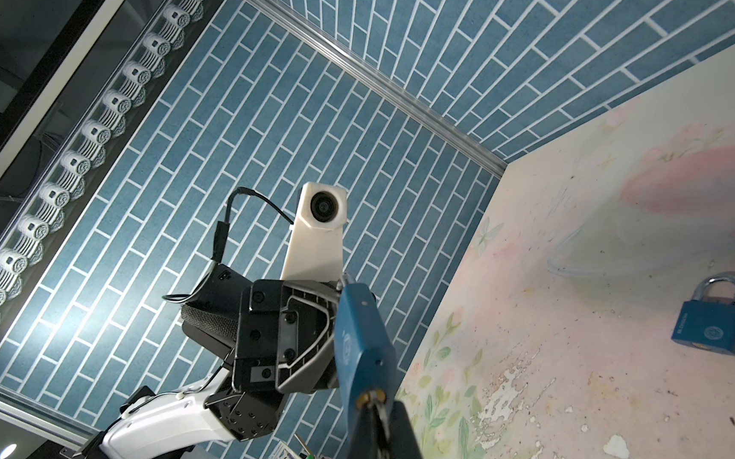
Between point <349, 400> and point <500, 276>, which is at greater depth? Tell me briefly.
I'd go with point <500, 276>.

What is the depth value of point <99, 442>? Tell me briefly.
Depth: 30.7 centimetres.

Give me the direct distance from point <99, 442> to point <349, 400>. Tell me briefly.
That's roughly 39.6 centimetres.

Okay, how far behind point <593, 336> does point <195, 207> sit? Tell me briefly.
40.5 centimetres.

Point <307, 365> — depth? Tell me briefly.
I'd estimate 14.9 centimetres.

